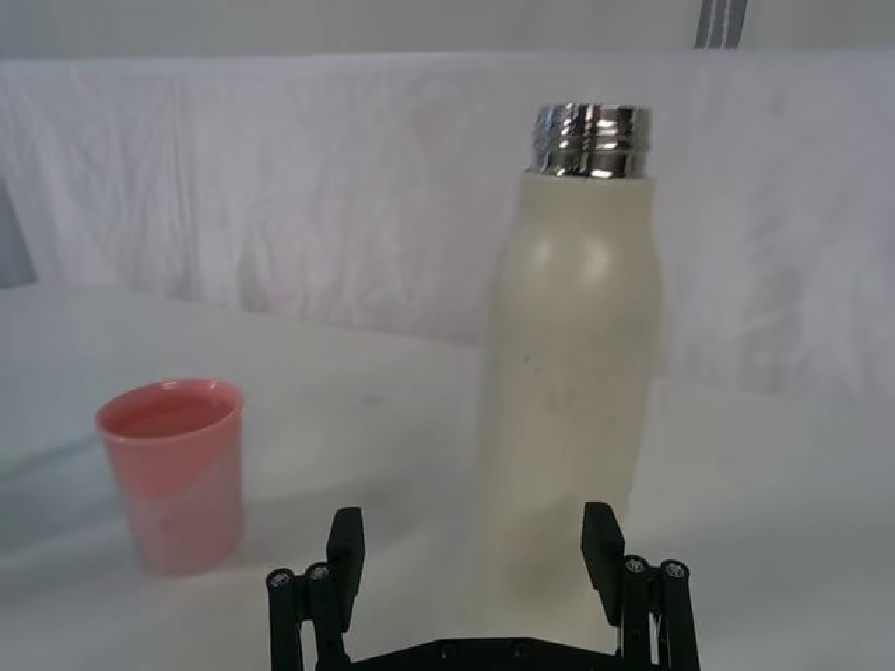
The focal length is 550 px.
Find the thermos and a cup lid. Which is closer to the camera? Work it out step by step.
Thermos: pixel (572, 378), depth ≈ 18.3 cm
Cup lid: pixel (174, 471), depth ≈ 25.5 cm
Depths: 18.3 < 25.5
Answer: thermos
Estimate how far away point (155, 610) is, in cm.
26.1
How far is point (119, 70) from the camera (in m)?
0.733
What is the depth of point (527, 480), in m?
0.199
